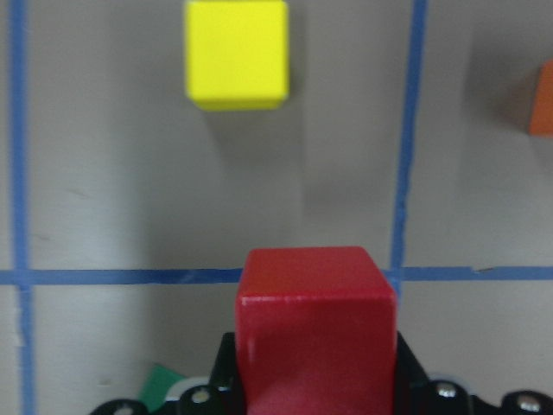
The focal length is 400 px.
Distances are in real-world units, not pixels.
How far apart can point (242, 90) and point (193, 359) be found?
17.8cm

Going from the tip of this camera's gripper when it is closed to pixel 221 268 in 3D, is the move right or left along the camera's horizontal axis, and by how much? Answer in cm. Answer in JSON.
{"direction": "left", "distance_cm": 5.0}

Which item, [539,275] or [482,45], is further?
[539,275]

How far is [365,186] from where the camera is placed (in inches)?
10.34

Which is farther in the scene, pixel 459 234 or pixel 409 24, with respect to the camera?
pixel 459 234

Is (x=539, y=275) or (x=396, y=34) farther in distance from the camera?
(x=539, y=275)

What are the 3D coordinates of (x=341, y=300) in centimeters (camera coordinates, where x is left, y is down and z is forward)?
(-1.9, 2.8, 12.2)

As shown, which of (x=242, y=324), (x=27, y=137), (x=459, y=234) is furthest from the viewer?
(x=459, y=234)

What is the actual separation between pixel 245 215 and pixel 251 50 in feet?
0.335

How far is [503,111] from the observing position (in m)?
0.264

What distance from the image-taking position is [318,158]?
0.846 ft

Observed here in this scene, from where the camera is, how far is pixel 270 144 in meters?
0.254

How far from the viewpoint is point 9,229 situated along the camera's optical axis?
0.248 metres

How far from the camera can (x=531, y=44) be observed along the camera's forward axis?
259mm

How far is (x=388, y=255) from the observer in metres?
0.270

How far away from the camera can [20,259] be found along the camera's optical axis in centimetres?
25.1

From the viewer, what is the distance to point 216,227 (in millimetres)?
258

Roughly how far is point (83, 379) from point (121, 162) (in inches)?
5.75

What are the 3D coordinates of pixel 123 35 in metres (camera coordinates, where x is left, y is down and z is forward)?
(0.093, -0.104, 0.239)

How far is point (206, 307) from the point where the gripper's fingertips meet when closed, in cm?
12.0

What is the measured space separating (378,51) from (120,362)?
261 mm

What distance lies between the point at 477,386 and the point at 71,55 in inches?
13.76

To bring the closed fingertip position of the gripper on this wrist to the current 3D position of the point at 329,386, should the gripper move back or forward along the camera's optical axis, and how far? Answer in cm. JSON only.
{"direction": "back", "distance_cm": 3.3}

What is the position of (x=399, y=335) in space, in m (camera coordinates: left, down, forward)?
(-0.045, 0.047, 0.150)

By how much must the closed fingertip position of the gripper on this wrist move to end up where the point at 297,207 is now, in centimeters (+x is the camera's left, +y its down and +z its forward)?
(0.0, -5.9, 10.1)

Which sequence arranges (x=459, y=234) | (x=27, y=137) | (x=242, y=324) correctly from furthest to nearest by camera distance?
1. (x=459, y=234)
2. (x=27, y=137)
3. (x=242, y=324)

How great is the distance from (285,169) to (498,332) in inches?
7.54
